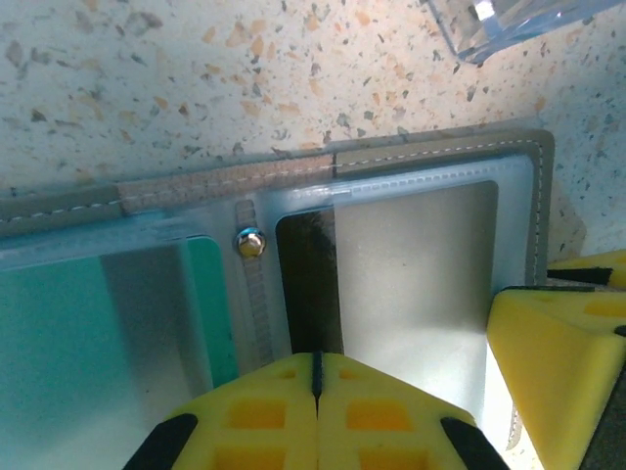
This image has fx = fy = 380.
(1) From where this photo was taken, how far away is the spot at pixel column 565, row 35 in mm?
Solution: 93 mm
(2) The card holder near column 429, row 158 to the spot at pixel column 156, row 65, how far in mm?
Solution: 62 mm
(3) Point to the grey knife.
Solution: I can't tell, because I don't see any grey knife.
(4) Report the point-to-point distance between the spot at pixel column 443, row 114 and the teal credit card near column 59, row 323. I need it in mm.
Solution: 93 mm
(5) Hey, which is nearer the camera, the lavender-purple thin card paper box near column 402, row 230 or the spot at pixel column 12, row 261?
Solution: I can't answer that: there isn't a lavender-purple thin card paper box in the photo.
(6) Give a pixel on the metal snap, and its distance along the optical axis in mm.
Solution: column 250, row 241, 80 mm
